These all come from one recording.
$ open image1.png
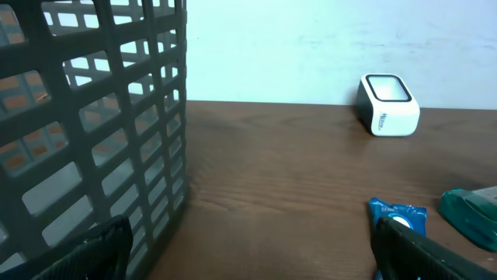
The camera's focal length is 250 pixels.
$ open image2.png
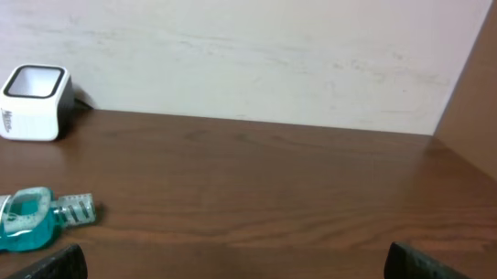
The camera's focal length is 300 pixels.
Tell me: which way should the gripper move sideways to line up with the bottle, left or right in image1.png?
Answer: right
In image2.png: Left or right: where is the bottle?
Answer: left
